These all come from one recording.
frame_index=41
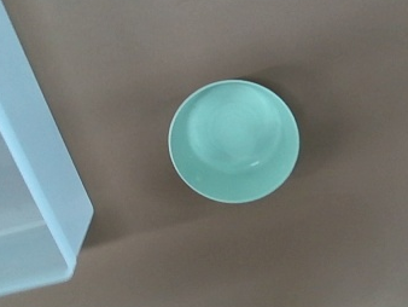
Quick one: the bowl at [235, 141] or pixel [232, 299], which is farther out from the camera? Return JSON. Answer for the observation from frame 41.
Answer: {"estimate": "pixel [232, 299]"}
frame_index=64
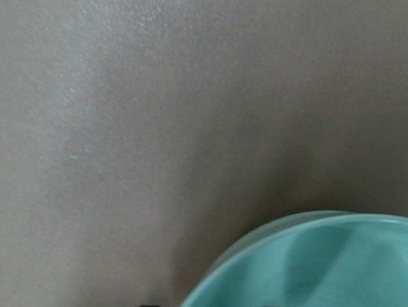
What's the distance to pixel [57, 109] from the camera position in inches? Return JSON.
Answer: {"estimate_in": 6.2}
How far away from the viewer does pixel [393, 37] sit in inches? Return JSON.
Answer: {"estimate_in": 6.1}
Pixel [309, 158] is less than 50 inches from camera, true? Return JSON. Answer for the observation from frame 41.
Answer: {"estimate": true}
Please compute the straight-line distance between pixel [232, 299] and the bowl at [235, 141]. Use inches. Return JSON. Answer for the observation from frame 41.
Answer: {"estimate_in": 7.8}
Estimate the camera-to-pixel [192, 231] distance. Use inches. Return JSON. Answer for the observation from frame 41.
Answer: {"estimate_in": 20.5}
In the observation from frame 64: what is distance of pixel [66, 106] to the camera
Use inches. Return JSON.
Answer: {"estimate_in": 6.2}
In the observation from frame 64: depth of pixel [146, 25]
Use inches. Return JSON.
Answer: {"estimate_in": 6.0}
